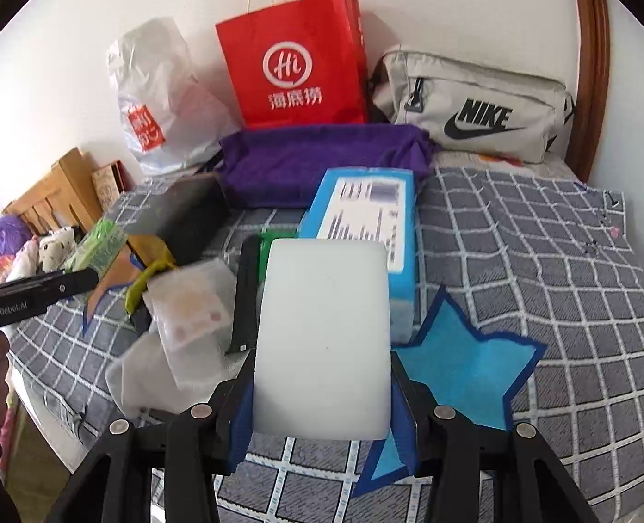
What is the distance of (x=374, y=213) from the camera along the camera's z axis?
0.22 meters

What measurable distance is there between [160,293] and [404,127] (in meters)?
0.41

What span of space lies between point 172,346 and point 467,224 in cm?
30.7

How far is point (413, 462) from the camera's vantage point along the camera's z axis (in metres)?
0.06

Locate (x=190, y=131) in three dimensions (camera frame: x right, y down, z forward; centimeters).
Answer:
(-24.1, -24.6, 44.9)

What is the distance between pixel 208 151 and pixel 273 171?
0.576 ft

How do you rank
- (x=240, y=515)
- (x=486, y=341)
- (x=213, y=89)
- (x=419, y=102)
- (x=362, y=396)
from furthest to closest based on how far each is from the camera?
1. (x=213, y=89)
2. (x=419, y=102)
3. (x=486, y=341)
4. (x=240, y=515)
5. (x=362, y=396)

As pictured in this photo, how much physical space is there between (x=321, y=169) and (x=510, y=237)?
0.27 meters

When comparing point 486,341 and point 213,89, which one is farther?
point 213,89

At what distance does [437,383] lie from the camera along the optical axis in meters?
0.17

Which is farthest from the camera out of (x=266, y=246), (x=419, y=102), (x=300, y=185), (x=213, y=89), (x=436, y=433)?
(x=213, y=89)

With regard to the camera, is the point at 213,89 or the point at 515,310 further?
the point at 213,89

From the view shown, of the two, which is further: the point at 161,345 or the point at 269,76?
the point at 269,76

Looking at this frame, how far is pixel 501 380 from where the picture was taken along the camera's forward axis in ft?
0.52

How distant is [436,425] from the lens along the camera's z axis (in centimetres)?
6.6

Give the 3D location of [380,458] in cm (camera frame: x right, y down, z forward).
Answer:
(3.7, 12.0, 14.2)

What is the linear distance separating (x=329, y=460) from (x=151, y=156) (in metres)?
0.60

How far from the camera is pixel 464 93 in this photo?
0.35m

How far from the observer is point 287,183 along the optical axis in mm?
320

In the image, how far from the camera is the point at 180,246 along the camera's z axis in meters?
0.28

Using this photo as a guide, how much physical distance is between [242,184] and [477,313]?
29.7 centimetres

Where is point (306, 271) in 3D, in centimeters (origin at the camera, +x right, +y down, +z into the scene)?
(-0.6, 0.4, 11.4)

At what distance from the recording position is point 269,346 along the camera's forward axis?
10.2cm
